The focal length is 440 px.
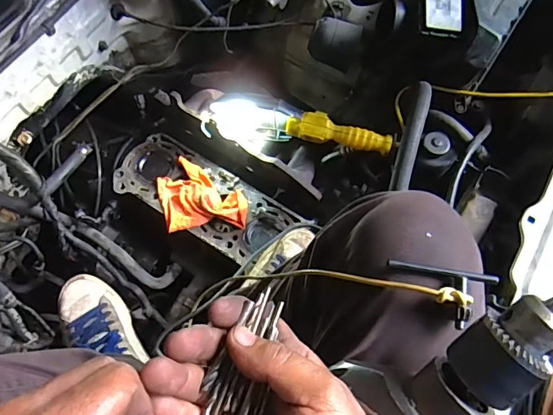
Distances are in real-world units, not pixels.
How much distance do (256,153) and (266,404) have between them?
0.583m

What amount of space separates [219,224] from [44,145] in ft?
1.419

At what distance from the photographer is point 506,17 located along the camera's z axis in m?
0.612

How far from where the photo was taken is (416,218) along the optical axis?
327mm

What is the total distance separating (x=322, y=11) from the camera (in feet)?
2.597

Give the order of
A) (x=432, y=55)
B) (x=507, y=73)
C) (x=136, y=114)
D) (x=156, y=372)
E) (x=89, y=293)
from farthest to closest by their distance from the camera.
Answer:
(x=136, y=114) > (x=507, y=73) > (x=89, y=293) > (x=432, y=55) > (x=156, y=372)

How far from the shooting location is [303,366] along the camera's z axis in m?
0.230

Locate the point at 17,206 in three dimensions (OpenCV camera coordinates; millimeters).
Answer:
(-452, -2, 768)

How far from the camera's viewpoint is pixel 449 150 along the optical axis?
2.241 feet

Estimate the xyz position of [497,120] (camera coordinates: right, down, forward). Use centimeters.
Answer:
(40.0, -15.7, 79.0)

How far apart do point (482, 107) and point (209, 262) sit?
1.905ft

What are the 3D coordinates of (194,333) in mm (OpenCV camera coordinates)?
(-44, 67, 233)

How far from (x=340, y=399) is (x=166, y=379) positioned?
8.9cm

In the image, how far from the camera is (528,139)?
71.0 cm

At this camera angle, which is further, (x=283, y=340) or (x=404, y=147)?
(x=404, y=147)

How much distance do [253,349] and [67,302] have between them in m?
0.572

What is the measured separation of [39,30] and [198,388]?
2.211 feet

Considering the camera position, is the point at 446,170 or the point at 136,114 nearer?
the point at 446,170

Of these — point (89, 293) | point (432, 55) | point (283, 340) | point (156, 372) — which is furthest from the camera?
point (89, 293)

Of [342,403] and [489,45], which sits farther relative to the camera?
[489,45]

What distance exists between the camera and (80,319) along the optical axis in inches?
27.22

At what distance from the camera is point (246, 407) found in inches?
9.53

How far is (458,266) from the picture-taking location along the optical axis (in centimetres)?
32.1
